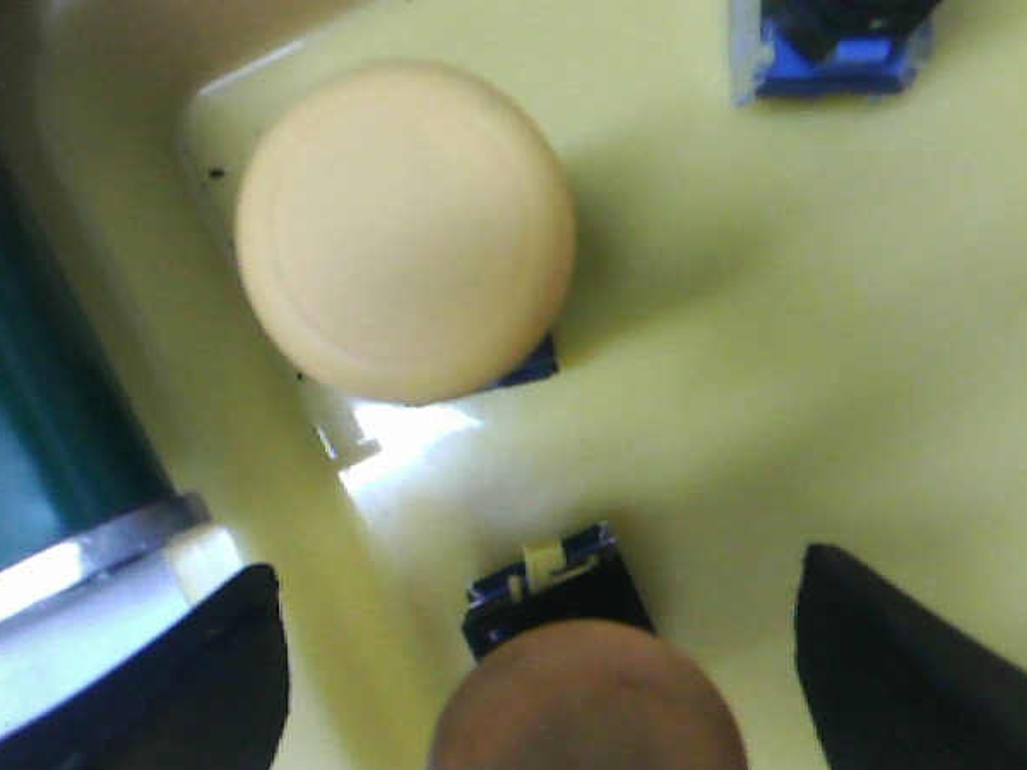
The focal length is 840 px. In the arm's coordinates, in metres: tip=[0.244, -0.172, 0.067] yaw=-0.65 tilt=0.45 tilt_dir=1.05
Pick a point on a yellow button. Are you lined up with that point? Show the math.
Yellow button: pixel (404, 223)
Where the gripper would land: (549, 620)
Gap right in the image ≈ -0.014 m
Gap up in the image ≈ 0.050 m
Image right, in the arm's axes = (cos(yaw), sin(yaw)) = (cos(-0.65), sin(-0.65)) = (0.796, -0.605)
Image up, in the arm's axes = (-sin(yaw), cos(yaw)) = (0.605, 0.796)
Move = gap right × image right + gap up × image up = -0.014 × (0.796, -0.605) + 0.050 × (0.605, 0.796) = (0.019, 0.048) m
New position = tip + move = (0.244, -0.172) + (0.019, 0.048) = (0.263, -0.124) m
Length of the move = √(0.019² + 0.048²) = 0.052 m
Lined up (within 0.02 m)? 0.052 ≥ 0.02, so no
